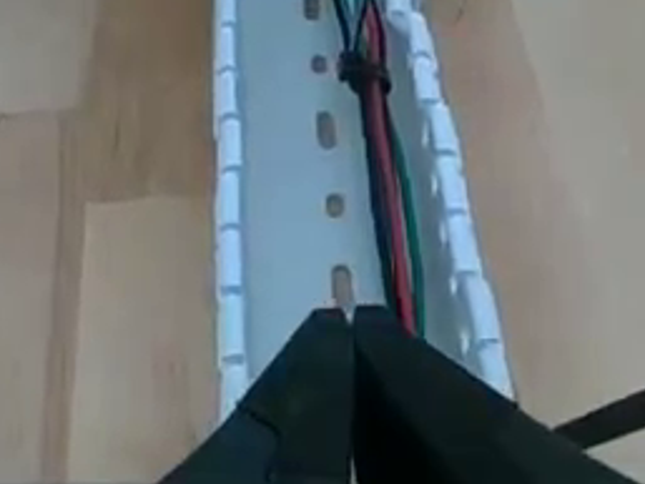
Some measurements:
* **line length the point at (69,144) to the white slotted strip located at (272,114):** 60 mm
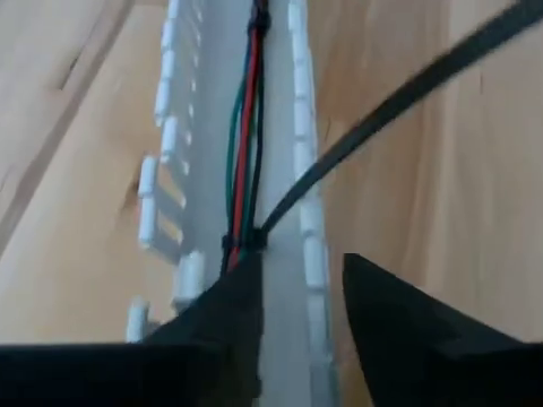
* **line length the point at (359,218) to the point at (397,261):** 22 mm
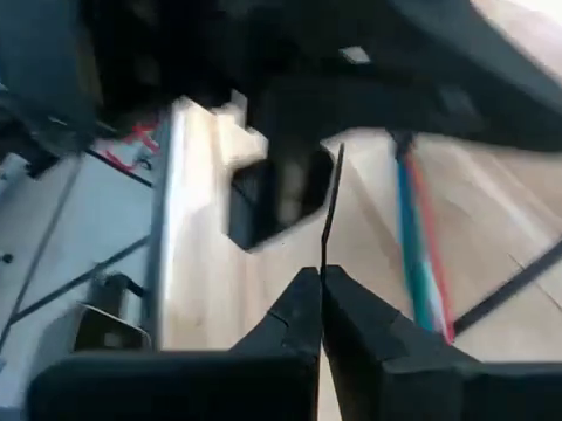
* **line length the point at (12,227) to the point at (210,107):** 3385 mm
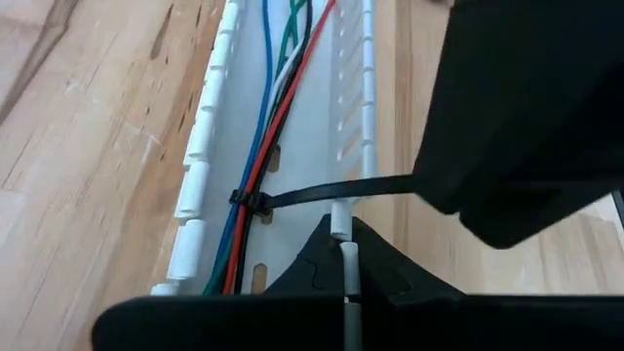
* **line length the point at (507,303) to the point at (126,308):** 43 mm
